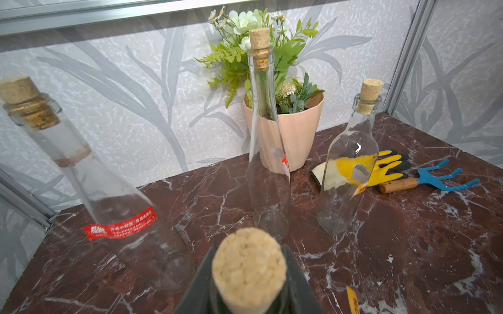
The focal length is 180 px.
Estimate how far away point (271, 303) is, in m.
0.061
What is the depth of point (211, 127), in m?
0.536
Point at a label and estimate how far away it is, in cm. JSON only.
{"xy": [119, 230], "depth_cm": 20.4}
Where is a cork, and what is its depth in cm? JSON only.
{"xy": [249, 266], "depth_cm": 6.6}
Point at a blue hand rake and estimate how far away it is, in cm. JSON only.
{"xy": [395, 185], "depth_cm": 40.5}
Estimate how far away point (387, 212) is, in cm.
38.1
